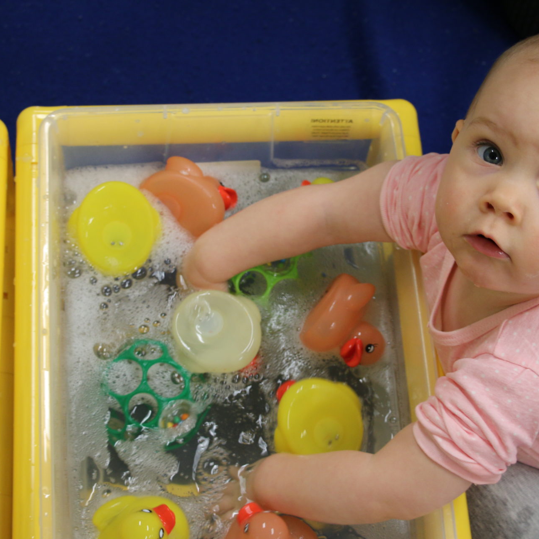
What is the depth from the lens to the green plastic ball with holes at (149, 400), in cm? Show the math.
Edge pixels: (165, 344), (165, 449)
True span parallel to the image plane ~ 10.2 cm
Span in the image = 449 - 344 = 105 px
Focal length ~ 690 px
Distance = focal length * true span / span in the image = 690 * 10.2 / 105 = 67.0 cm
